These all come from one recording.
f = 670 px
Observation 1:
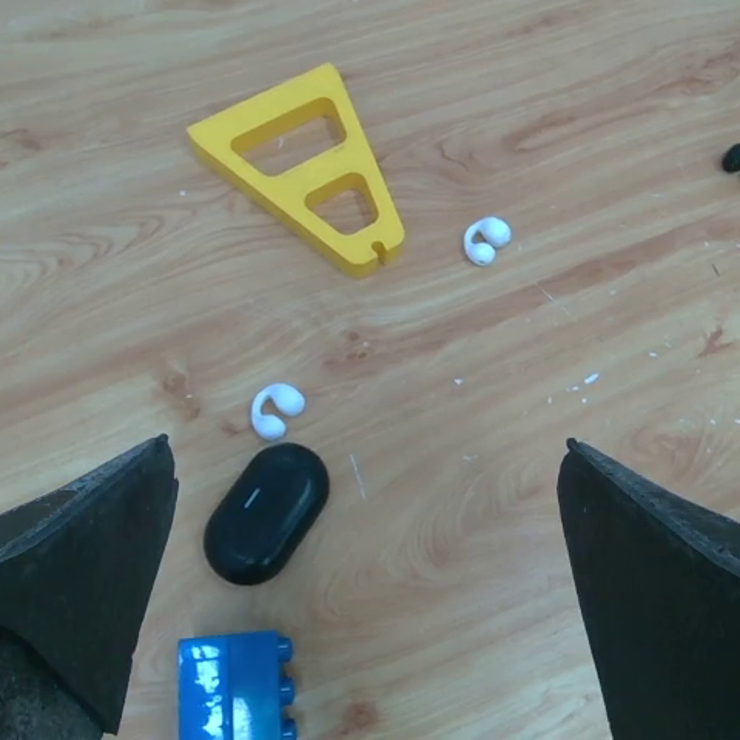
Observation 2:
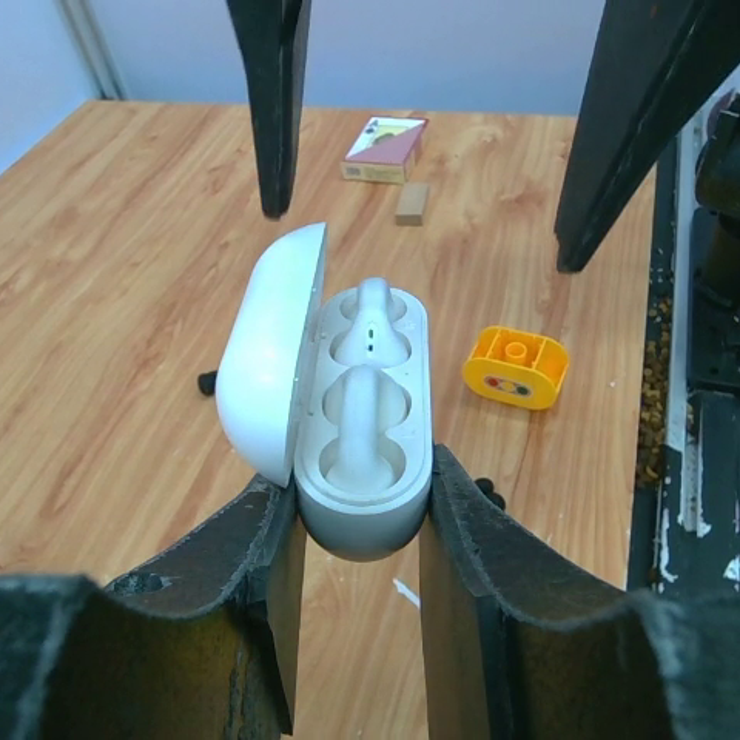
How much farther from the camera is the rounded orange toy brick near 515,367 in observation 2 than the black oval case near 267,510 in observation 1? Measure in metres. 0.13
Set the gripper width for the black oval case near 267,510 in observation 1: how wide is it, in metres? 0.04
